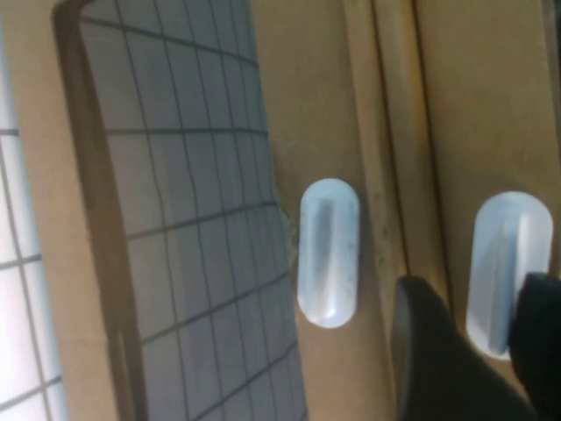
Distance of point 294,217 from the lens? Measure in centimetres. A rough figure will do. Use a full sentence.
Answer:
In this image, the depth of point 294,217 is roughly 16 centimetres.
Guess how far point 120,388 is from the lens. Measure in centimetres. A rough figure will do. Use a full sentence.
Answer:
In this image, the depth of point 120,388 is roughly 21 centimetres.
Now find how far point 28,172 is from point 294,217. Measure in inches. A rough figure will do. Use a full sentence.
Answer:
The estimated distance from point 28,172 to point 294,217 is 5 inches.
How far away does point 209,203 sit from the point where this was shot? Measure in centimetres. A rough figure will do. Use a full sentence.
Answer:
From the viewpoint of this photo, point 209,203 is 37 centimetres away.
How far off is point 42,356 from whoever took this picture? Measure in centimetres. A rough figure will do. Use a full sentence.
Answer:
Measured from the camera, point 42,356 is 21 centimetres away.
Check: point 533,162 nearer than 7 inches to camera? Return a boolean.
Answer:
true
